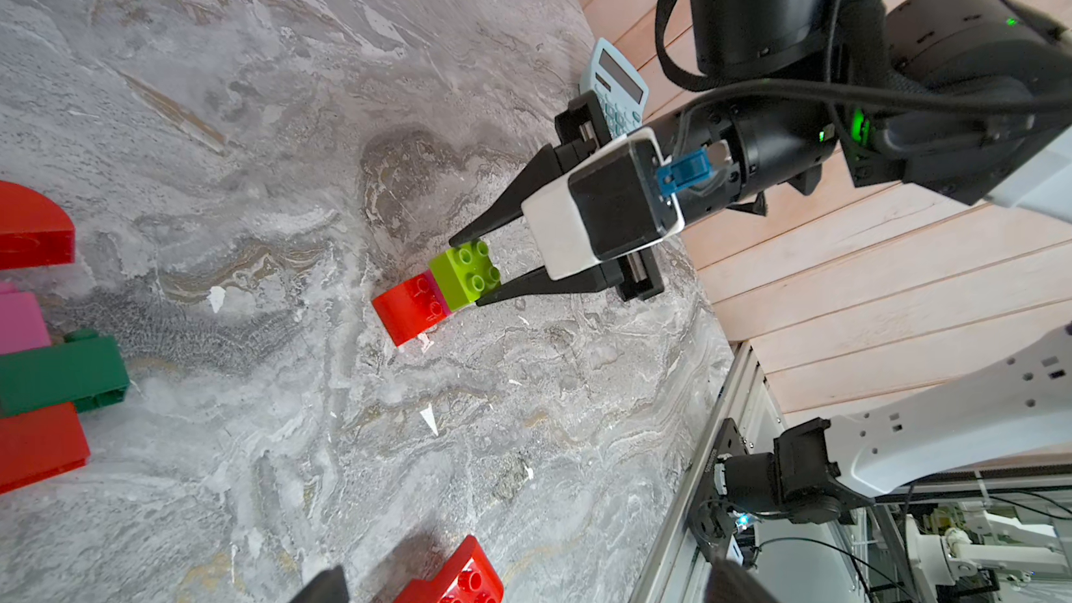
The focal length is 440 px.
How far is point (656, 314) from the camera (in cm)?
54.2
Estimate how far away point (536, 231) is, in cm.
18.8
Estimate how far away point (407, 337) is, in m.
0.272
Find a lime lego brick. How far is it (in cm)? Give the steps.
Pixel: (464, 269)
Edge pixels: (439, 286), (491, 262)
Span in the image = √((491 - 439)² + (286 - 262)²) = 57 px
Physical span ≈ 3.3 cm
Distance from the camera = focal length × physical span / span in the image = 440 × 3.3 / 57 = 25.5 cm
